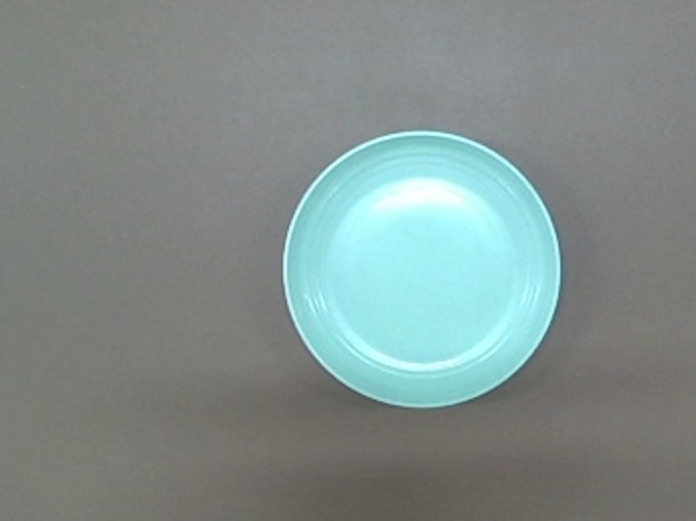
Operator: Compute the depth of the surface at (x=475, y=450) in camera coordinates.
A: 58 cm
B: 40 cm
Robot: A
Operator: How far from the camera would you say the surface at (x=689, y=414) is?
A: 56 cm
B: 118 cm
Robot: A
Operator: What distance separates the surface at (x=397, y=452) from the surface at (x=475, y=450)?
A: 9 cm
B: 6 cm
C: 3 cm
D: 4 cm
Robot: B
